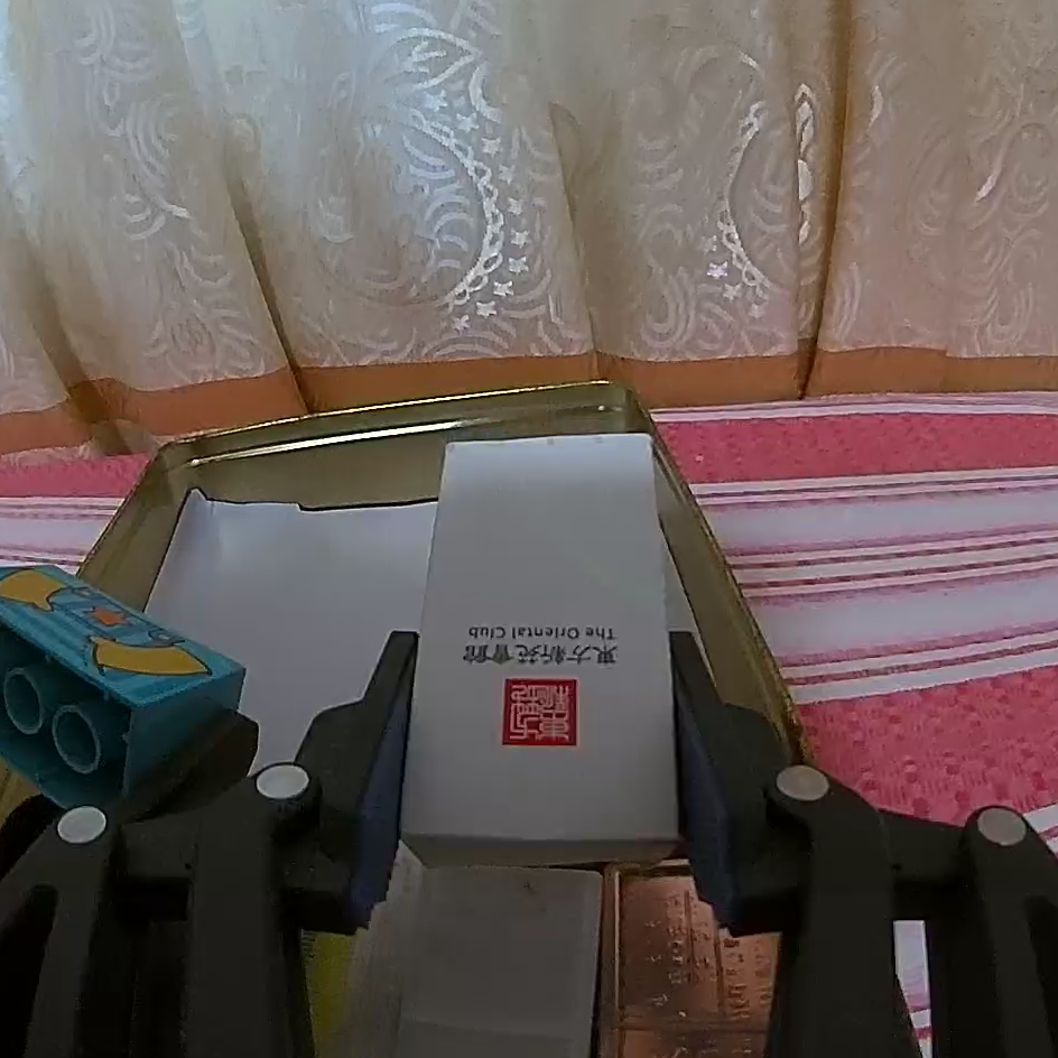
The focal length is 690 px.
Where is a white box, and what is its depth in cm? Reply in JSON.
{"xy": [543, 755], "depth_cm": 9.4}
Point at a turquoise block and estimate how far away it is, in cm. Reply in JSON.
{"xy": [64, 679], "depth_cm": 10.7}
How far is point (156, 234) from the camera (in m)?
0.288
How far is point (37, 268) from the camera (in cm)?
33.0
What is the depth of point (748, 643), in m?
0.151
